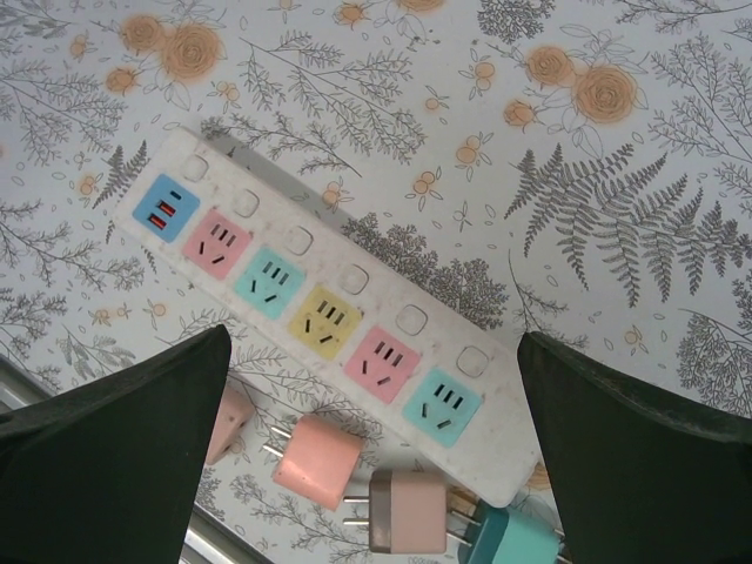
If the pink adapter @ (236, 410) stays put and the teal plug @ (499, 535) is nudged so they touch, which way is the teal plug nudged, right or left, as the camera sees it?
Left
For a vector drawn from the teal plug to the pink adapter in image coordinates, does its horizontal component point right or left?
Left
